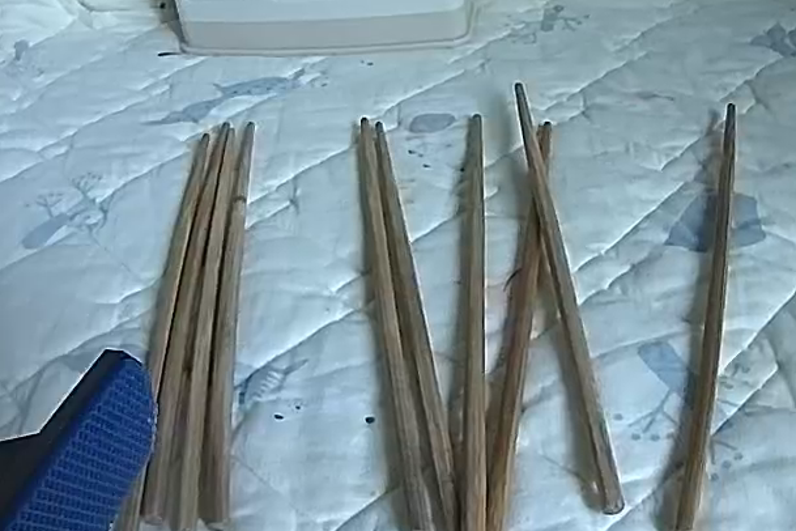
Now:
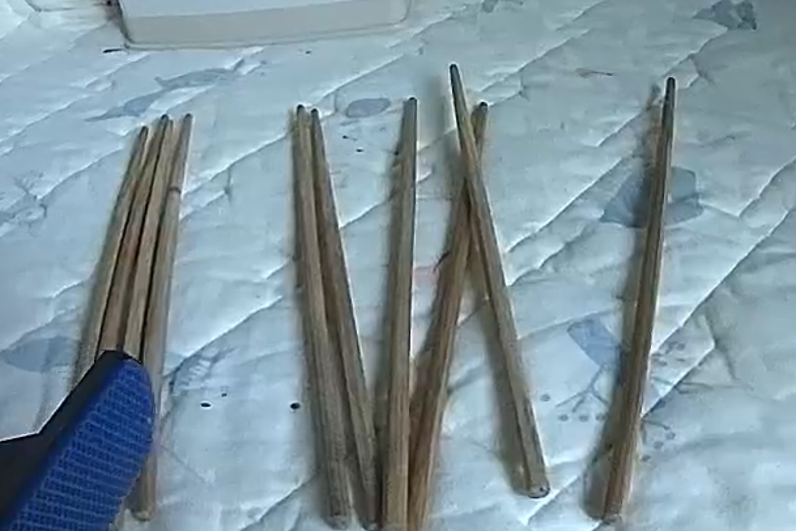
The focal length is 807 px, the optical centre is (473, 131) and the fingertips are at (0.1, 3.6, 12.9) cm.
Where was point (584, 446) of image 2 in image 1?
[655, 465]
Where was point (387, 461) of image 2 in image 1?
[465, 476]
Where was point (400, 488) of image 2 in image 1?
[479, 503]
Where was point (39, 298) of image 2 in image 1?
[102, 304]
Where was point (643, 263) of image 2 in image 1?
[709, 287]
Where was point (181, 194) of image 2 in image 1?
[245, 203]
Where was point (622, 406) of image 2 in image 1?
[692, 427]
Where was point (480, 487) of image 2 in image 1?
[555, 503]
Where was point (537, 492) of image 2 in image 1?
[611, 508]
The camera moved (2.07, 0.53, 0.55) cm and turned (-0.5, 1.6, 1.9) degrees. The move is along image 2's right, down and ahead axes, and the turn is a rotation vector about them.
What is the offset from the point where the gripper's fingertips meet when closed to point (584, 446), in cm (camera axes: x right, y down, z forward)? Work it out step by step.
In image 1: (655, 465)
Lens distortion: too large to triangulate
Estimated depth: about 23.7 cm
Right of the camera: about 3.5 cm
Down from the camera: about 9.8 cm
From the fingertips = (right, down, depth) - fingertips = (3.5, 9.8, 23.7) - (0.1, 3.6, 12.9) = (3.4, 6.2, 10.8) cm
Between the fingers? no
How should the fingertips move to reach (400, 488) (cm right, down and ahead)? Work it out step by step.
In image 1: (479, 503)
Lens distortion: too large to triangulate
Estimated depth: about 22.1 cm
Right of the camera: about -2.1 cm
Down from the camera: about 10.5 cm
From the fingertips = (right, down, depth) - fingertips = (-2.1, 10.5, 22.1) - (0.1, 3.6, 12.9) = (-2.2, 6.9, 9.2) cm
Between the fingers? no
